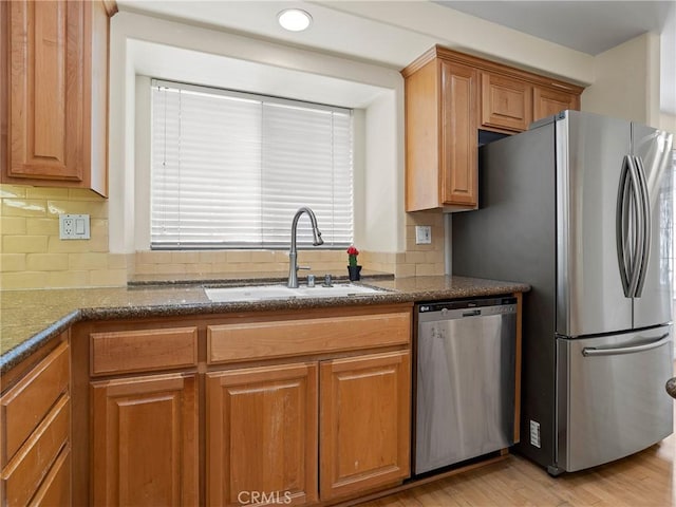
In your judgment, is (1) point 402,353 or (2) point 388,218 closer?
(1) point 402,353

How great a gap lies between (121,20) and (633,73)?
9.80ft

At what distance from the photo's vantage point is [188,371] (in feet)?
4.60

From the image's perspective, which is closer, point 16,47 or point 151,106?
point 16,47

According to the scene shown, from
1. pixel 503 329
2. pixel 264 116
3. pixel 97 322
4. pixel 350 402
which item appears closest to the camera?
pixel 97 322

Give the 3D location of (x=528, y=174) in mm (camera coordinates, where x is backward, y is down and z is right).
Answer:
(-2031, -414, 1002)

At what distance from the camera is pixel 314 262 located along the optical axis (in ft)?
8.47

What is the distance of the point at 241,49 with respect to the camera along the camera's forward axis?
204 centimetres

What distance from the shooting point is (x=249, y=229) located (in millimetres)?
2465

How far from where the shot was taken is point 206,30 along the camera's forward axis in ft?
6.45

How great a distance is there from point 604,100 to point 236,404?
116 inches

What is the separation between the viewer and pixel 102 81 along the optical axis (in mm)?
1719

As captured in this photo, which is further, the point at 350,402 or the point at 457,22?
the point at 457,22

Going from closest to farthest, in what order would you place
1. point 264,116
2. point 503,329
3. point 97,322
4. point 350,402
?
point 97,322 < point 350,402 < point 503,329 < point 264,116

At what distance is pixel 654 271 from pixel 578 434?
94 centimetres

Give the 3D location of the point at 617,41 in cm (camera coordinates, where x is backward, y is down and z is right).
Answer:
(-250, -137, 181)

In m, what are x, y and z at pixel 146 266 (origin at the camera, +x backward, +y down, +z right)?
(-2.21, 0.08, -1.10)

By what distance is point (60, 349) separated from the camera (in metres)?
1.16

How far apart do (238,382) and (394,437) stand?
764 mm

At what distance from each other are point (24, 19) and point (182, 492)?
5.85ft

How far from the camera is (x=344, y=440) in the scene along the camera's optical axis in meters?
1.63

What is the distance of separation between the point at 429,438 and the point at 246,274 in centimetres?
133

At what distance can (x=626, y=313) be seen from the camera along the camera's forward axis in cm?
194
